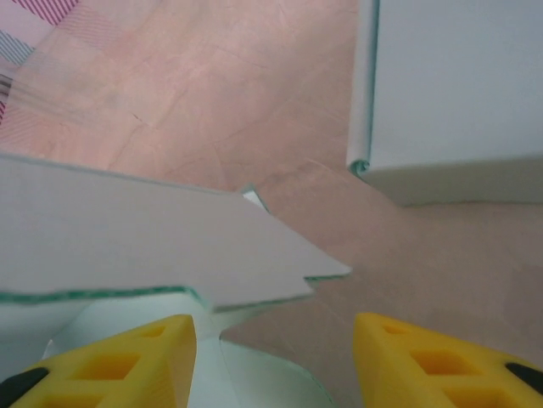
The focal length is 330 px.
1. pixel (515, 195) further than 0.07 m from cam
Yep
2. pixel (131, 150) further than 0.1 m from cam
Yep
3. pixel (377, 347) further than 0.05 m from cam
Yep
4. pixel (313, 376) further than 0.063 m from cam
Yep
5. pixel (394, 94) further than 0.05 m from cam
Yep
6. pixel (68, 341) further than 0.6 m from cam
Nope
